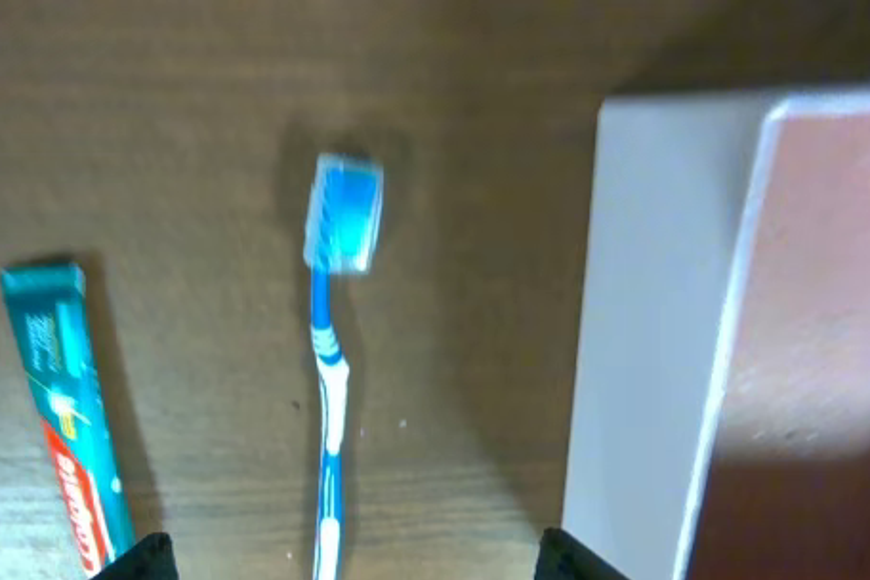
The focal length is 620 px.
Query: Scanning upward from the bottom edge of the image, which of the toothpaste tube at <44, 287> or the blue toothbrush at <346, 193> do you hit first?
Result: The toothpaste tube
Query: If the toothpaste tube at <44, 287> got shoved toward the blue toothbrush at <346, 193>, would it move to the right from the camera's view?
Result: Yes
Query: If the gripper moved sideways into the toothpaste tube at <44, 287>, which side of the gripper, left or right, would trail behind the contact, as the camera sees it?
Result: Right
